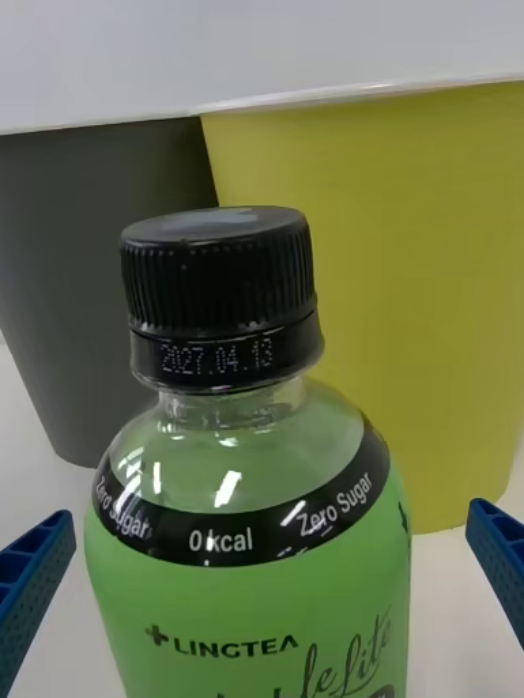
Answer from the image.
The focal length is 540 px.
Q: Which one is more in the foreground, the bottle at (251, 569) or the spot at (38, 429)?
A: The bottle at (251, 569)
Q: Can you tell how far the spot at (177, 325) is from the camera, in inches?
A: 4.1 in
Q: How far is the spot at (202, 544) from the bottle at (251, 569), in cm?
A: 1.1 cm
